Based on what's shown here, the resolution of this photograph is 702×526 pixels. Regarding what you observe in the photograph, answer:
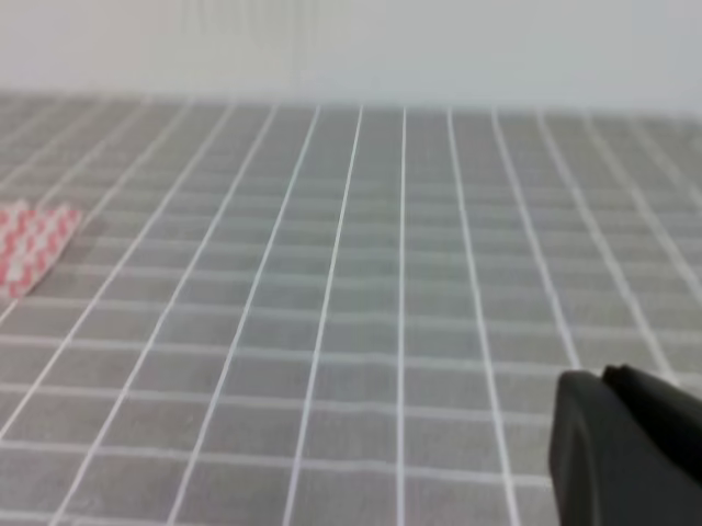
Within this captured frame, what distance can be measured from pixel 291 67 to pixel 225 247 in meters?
0.324

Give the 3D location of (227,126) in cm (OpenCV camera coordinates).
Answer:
(-11.2, -15.7, 67.1)

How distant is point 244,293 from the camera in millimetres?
424

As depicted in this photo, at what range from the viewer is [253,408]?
1.109 feet

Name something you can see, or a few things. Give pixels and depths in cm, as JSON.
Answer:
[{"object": "pink towel", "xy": [27, 247], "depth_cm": 46.3}]

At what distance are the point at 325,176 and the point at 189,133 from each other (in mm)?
167

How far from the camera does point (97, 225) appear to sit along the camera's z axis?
1.631 ft

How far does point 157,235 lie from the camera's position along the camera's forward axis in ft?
1.591

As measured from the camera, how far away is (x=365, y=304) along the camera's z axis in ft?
1.364

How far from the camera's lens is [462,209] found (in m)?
0.523

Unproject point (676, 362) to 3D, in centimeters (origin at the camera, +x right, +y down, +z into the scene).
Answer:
(18.6, 4.4, 37.1)

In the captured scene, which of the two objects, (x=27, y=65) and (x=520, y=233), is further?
(x=27, y=65)

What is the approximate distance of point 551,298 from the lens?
16.61 inches

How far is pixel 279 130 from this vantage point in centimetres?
66.3

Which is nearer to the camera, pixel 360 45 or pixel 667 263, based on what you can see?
pixel 667 263

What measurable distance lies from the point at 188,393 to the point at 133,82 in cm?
51.1

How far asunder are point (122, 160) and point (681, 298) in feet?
1.505

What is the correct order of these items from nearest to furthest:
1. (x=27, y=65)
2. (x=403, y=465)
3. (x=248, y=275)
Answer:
1. (x=403, y=465)
2. (x=248, y=275)
3. (x=27, y=65)
